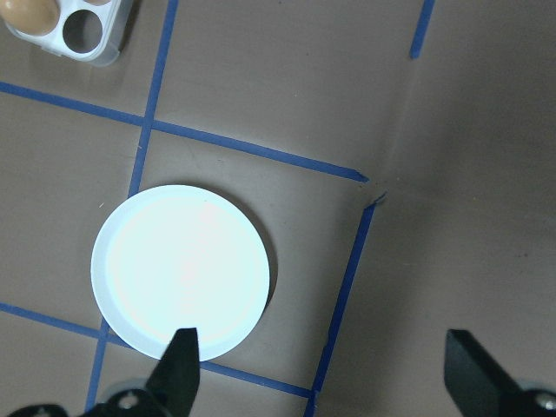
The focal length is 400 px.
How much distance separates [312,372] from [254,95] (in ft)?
0.952

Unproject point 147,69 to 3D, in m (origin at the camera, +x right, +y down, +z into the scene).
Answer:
(-0.134, -0.139, 0.400)

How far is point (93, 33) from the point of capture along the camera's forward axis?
39.3 centimetres

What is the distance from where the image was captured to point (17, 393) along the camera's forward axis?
0.455m

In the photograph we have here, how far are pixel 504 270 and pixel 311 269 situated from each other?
18.8 cm

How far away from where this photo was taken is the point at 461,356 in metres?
0.125

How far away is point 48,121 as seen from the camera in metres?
0.415

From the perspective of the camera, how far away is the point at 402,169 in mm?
389

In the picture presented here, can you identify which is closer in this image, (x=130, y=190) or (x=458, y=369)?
(x=458, y=369)

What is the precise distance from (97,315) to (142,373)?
8.0 cm

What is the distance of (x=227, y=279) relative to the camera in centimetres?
41.4

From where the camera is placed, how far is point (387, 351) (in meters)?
0.411

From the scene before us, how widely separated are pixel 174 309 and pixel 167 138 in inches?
7.02

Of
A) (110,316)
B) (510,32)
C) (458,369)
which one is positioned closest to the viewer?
(458,369)

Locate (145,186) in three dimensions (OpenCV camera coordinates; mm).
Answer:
(-140, -23, 414)

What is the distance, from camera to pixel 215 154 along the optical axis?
15.89 inches

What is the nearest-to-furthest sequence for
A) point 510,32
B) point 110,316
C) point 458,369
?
1. point 458,369
2. point 510,32
3. point 110,316

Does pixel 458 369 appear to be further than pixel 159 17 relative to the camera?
No

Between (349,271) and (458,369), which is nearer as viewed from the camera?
(458,369)

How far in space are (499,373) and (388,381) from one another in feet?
1.105

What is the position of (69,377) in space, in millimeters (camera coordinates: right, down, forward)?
(-236, 188, 447)

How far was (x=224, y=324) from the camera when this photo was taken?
0.419m

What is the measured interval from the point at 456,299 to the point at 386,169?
5.79 inches
